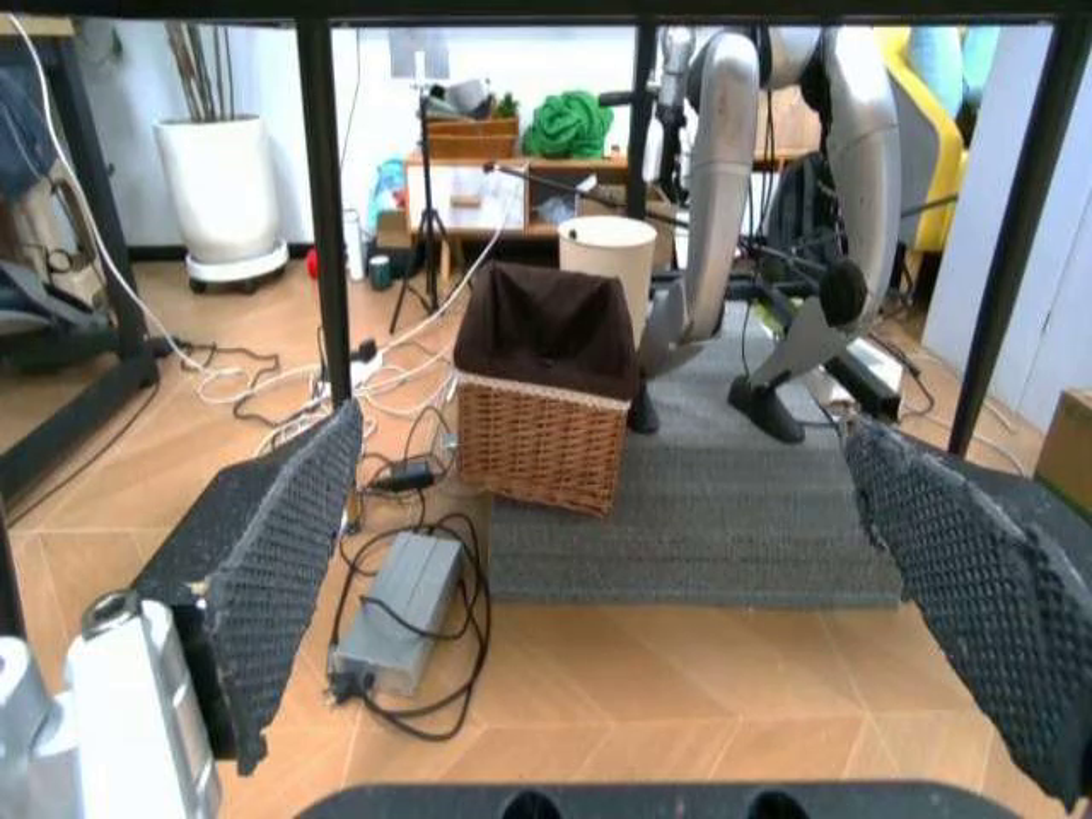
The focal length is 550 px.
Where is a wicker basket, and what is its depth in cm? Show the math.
Location: (543, 444)
Edges: (460, 430), (619, 459)
Size in pixels = sqrt((619 - 460)^2 + (459 - 430)^2) = 162 px
True size: about 28.7 cm
Distance from the camera = focal length * true size / size in pixels = 550 * 28.7 / 162 = 97.4 cm
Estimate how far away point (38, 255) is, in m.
1.795
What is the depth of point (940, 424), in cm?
151.8
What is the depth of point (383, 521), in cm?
119.2
